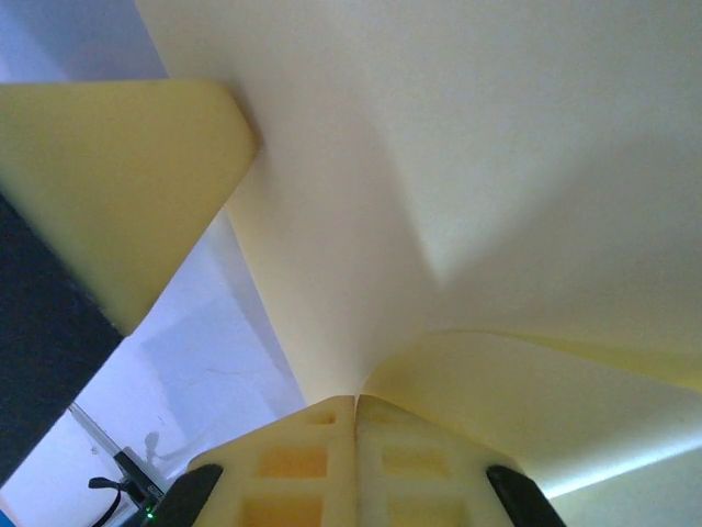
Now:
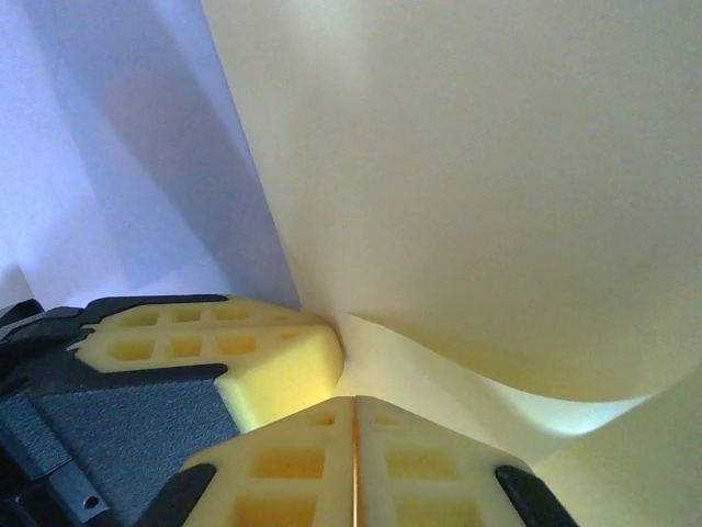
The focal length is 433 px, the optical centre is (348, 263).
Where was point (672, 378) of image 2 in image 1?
out of view
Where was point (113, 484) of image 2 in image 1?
out of view
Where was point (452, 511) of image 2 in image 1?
on the gripper
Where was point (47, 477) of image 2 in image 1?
out of view
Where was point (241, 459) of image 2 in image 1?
on the gripper
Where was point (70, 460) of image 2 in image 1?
out of view
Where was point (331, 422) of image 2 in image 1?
on the gripper
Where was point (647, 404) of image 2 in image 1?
out of view
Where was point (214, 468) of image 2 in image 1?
on the gripper
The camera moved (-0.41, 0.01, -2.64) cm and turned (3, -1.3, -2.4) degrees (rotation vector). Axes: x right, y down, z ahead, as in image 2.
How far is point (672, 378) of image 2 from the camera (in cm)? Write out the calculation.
In image 1: out of view, so can't triangulate
Depth ≈ 6.9 cm
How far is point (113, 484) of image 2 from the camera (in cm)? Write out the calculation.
In image 1: out of view, so can't triangulate
Depth ≈ 9.6 cm
